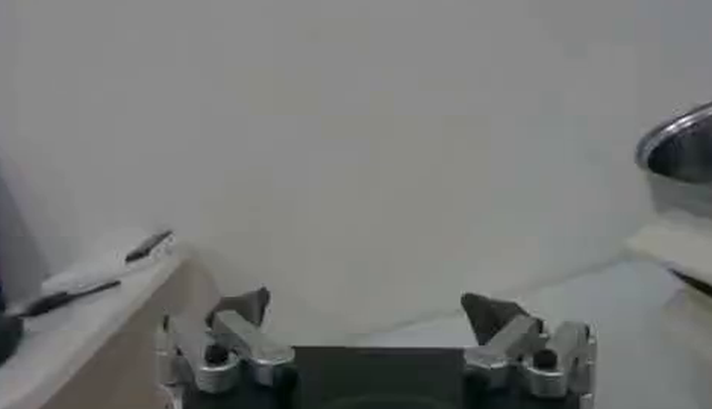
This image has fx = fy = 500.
Camera distance of the point at (317, 58)? The range from the camera to the point at (317, 58) is 24.6 in.
Compute the norm of the vector from the point at (318, 144) to the point at (670, 112). The real-world distance between the point at (318, 144) and the point at (670, 112) is approximately 17.2 in.
Guess how far the point at (135, 202) is from the lens. The camera sees the point at (135, 202) at a depth of 27.2 in.
